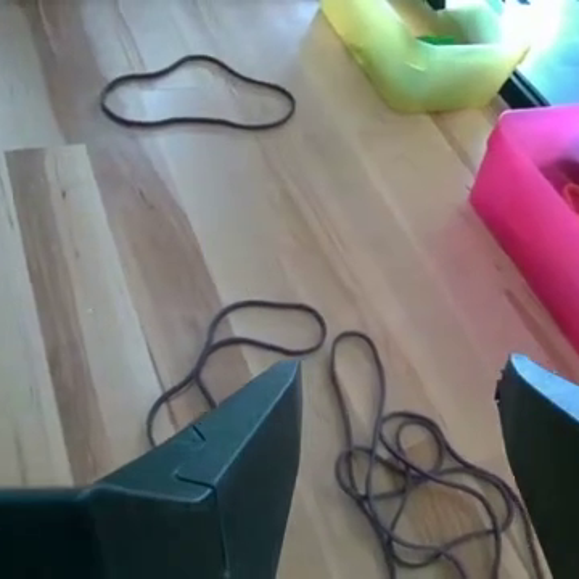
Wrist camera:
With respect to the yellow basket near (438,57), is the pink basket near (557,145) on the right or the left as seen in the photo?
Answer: Right.
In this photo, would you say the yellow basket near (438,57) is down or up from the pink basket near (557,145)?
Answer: Up.
